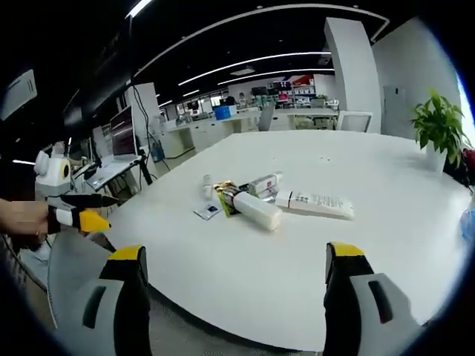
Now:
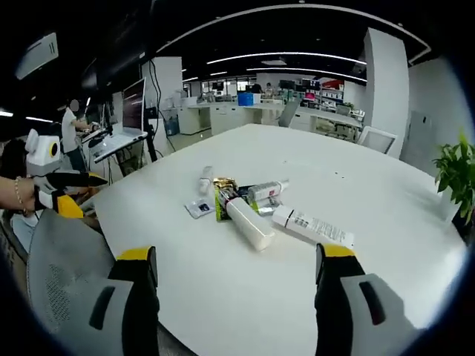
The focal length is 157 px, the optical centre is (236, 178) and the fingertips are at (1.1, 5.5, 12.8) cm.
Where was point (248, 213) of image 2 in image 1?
[254, 202]
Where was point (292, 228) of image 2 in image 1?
[294, 206]
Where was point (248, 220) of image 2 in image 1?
[256, 208]
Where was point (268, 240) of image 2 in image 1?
[277, 219]
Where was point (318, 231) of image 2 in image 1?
[318, 202]
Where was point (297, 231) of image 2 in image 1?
[300, 208]
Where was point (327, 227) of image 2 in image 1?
[325, 198]
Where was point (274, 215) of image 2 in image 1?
[277, 199]
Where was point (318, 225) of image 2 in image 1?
[316, 198]
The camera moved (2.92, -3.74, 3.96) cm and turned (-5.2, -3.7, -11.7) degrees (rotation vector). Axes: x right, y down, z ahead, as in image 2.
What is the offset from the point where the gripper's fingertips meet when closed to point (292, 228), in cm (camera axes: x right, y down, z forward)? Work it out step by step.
In image 1: (294, 206)
Lens distortion: small
With the camera's turn undone = (294, 206) rotated by (5.2, 3.7, 11.7) degrees = (299, 204)
Parallax in y = 204 − 228 = -24 px
Pixels from centre = 204 − 178 = 26 px
Depth = (focal length × move down − pixels from centre × move ahead) / parallax = (157 × (-3.74) − 26 × 3.96) / (-24) = (-587.18 − 102.96) / (-24) = -690.14 / (-24) = 28.8 cm
Right of the camera ≈ 11.2 cm
Down from the camera ≈ 10.0 cm
From the fingertips = (right, down, depth) − fingertips = (11.2, 10.0, 28.8) − (1.1, 5.5, 12.8) = (10.1, 4.5, 16.0) cm
Between the fingers? no
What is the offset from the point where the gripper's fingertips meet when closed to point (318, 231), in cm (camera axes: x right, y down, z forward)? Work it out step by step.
In image 1: (318, 202)
Lens distortion: too large to triangulate
Estimated depth ≈ 25.4 cm
Right of the camera ≈ 15.6 cm
Down from the camera ≈ 10.0 cm
From the fingertips = (right, down, depth) − fingertips = (15.6, 10.0, 25.4) − (1.1, 5.5, 12.8) = (14.5, 4.5, 12.6) cm
Between the fingers? no
